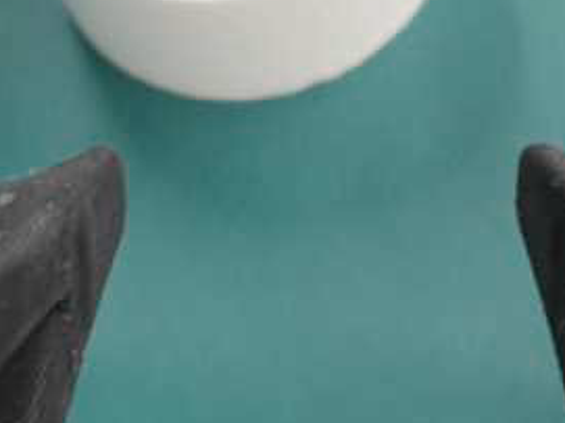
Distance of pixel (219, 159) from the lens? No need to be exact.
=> about 36 cm
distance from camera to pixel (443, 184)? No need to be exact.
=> about 35 cm
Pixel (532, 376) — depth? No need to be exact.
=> about 32 cm
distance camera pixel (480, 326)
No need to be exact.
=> about 33 cm
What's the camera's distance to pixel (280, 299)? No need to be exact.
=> about 34 cm
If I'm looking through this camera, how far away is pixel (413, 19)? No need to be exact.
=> about 37 cm
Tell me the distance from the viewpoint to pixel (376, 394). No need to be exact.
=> about 32 cm
